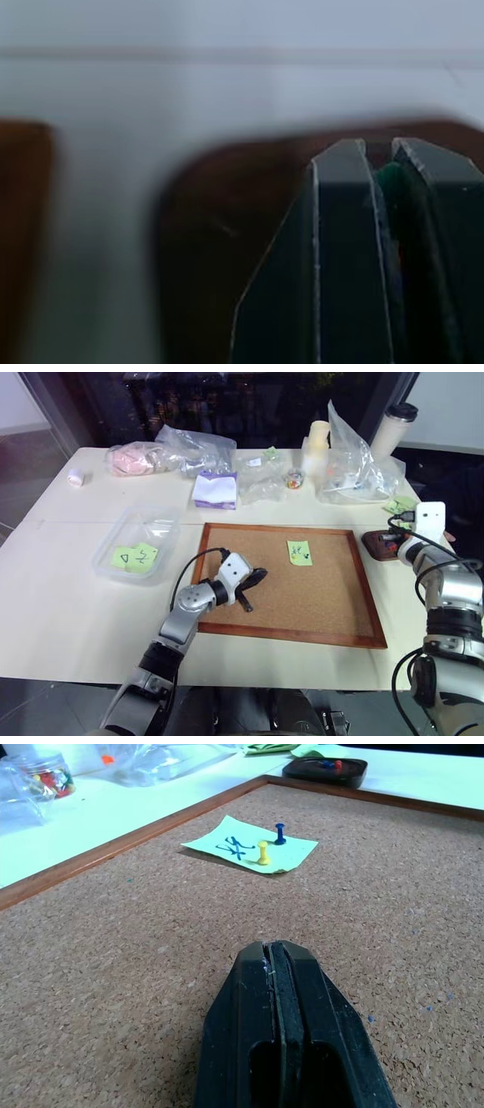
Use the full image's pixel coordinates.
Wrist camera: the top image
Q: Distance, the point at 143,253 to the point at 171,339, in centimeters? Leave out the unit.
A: 2.1
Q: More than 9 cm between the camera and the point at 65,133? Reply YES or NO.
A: YES.
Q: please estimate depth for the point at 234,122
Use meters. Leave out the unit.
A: 0.185
